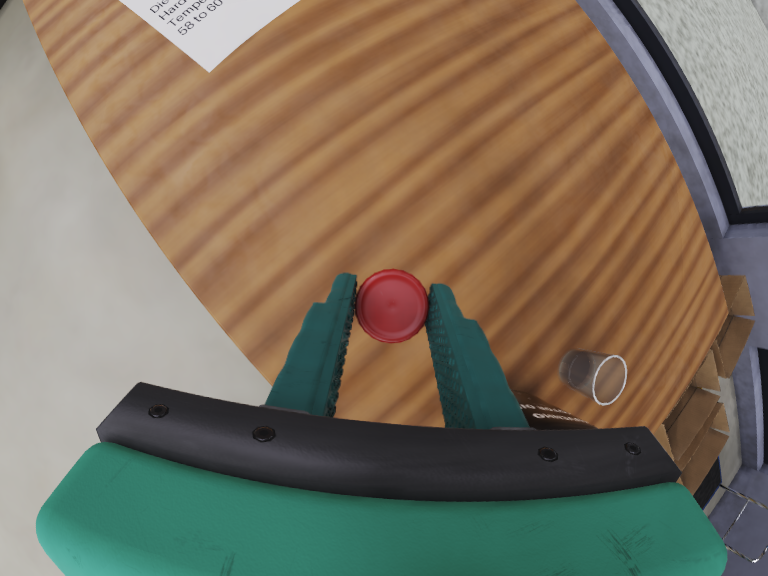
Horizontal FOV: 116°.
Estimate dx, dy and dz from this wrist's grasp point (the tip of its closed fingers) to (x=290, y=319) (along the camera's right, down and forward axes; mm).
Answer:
(-111, 30, 217)

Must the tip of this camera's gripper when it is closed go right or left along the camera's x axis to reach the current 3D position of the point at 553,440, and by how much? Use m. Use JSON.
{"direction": "right", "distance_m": 0.034}

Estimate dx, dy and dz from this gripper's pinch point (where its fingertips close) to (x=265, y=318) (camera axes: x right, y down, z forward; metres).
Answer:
(-0.139, 0.029, 0.210)

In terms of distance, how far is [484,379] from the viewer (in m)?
0.12

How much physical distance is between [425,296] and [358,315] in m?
0.04

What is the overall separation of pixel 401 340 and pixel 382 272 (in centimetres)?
3.6

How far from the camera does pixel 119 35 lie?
0.35 meters

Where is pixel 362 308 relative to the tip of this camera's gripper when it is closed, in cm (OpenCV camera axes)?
(-1.5, 0.4, -1.5)

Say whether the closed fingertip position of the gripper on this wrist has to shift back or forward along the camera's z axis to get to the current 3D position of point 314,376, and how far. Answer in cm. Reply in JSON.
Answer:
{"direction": "back", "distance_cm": 10.1}

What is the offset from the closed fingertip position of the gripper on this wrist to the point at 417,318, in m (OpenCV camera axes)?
(0.013, 0.010, -0.014)

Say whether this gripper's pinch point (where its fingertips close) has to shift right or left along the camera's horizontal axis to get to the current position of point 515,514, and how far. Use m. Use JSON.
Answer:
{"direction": "right", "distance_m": 0.018}

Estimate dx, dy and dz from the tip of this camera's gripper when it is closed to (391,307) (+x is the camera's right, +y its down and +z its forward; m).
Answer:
(0.000, 0.004, -0.015)

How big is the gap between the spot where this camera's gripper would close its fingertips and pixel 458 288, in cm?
27.7

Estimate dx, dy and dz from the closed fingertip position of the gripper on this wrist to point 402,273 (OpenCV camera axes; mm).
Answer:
(5, -13, -15)

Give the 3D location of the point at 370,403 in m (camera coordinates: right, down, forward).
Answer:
(-0.017, 0.142, 0.452)

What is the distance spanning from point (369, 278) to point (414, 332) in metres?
0.04

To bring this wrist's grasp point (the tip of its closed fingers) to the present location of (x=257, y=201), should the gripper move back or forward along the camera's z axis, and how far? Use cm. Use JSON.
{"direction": "forward", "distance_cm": 20.1}

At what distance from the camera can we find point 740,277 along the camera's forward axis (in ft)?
3.92

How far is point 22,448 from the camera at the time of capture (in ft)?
3.27

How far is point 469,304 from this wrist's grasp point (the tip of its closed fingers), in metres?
0.29
